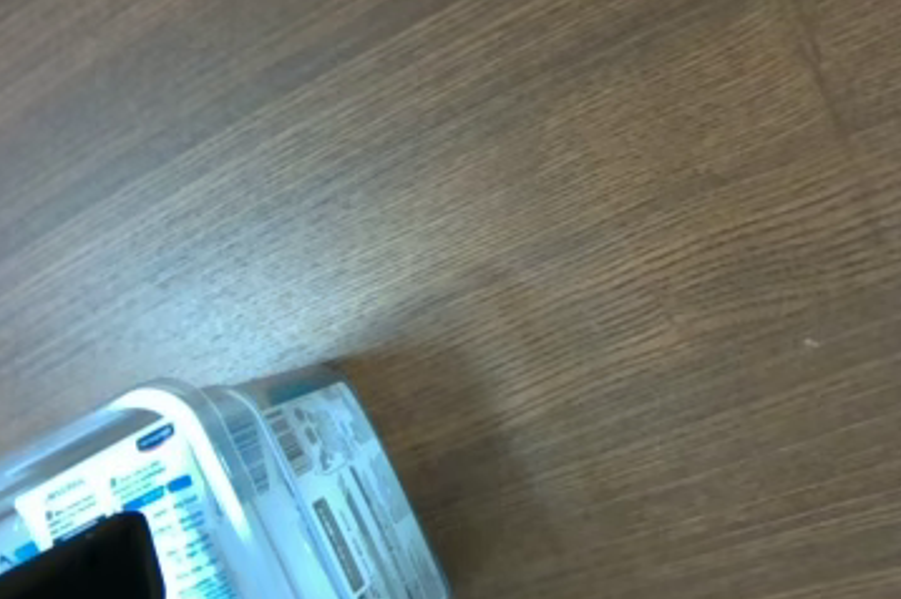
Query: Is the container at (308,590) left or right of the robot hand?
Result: left
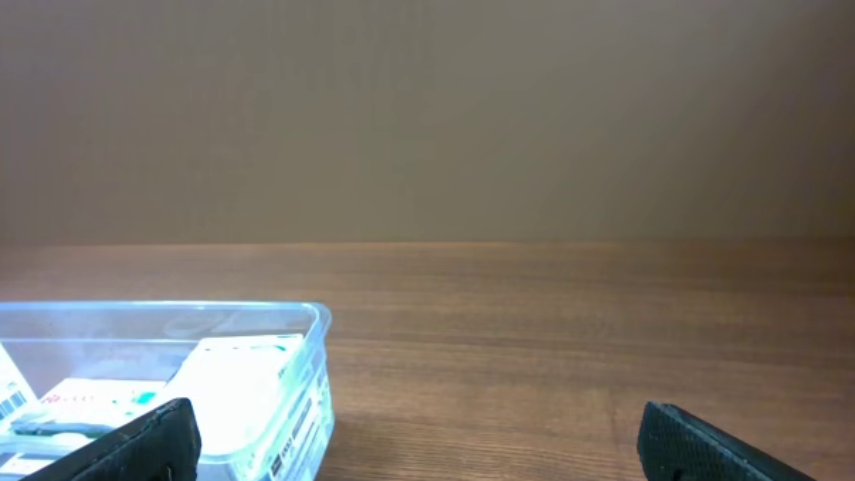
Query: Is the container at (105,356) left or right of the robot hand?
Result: left
